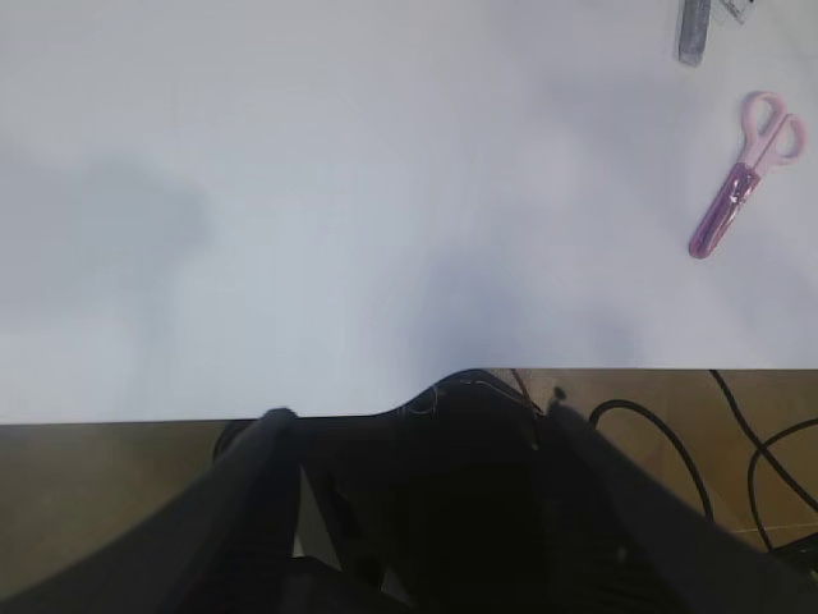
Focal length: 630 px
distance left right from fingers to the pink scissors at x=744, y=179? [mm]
210 mm right
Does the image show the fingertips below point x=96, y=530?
no
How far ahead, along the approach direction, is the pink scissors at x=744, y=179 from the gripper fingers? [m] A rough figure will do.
0.31 m
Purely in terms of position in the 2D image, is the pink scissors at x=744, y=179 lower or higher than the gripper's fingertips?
higher
